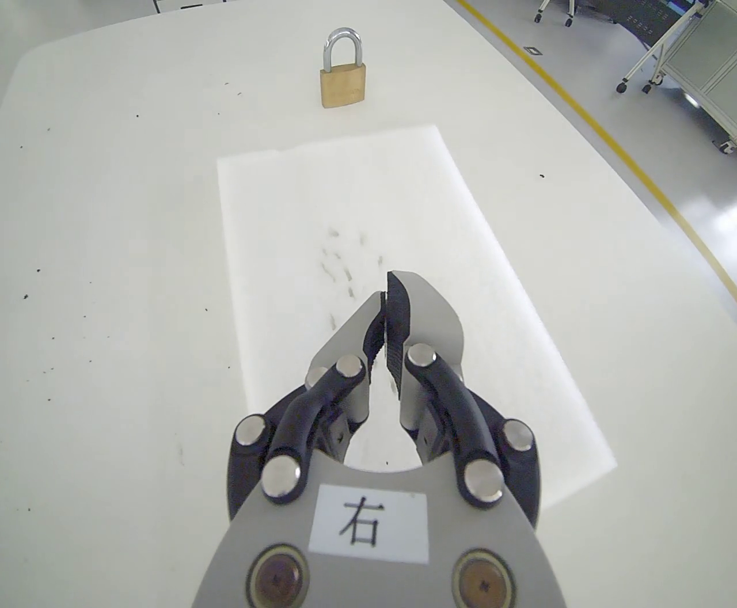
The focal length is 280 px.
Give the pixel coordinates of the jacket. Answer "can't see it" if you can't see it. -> can't see it
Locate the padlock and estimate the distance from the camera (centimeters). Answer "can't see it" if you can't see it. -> <342, 77>, 25.6 cm
